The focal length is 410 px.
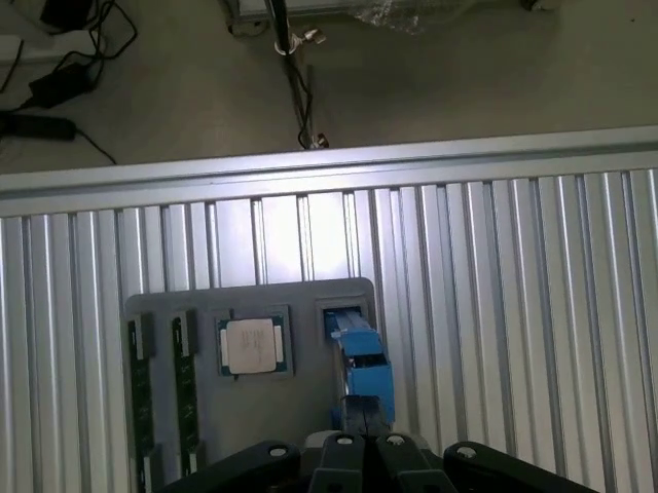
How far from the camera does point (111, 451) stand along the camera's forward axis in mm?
333

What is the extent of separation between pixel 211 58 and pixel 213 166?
1045mm

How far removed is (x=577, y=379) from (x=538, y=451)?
0.068 m

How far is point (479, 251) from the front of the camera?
342mm

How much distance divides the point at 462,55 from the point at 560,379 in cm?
114.6

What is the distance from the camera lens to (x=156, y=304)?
330 millimetres

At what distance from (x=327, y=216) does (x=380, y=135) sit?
917 millimetres

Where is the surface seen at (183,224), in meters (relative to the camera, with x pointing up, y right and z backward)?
(0.023, -0.123, -0.344)

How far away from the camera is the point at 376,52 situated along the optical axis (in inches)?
47.75

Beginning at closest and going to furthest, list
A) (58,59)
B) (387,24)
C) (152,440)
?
(152,440)
(387,24)
(58,59)

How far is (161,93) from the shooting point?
120.8cm

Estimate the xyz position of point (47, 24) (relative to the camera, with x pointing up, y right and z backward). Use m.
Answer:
(0.647, -0.798, -1.139)

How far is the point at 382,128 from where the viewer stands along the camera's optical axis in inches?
46.98

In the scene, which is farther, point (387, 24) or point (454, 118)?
point (454, 118)

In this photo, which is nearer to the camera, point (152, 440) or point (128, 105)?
point (152, 440)

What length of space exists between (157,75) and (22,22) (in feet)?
1.291

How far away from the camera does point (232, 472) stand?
0.091m

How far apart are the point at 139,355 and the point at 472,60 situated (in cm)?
126.6

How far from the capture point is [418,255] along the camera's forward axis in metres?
0.341

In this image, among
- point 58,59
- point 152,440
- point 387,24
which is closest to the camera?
point 152,440

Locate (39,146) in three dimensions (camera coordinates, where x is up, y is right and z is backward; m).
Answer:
(0.314, -0.864, -1.197)

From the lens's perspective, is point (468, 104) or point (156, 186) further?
point (468, 104)

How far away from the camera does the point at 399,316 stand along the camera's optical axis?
0.338m
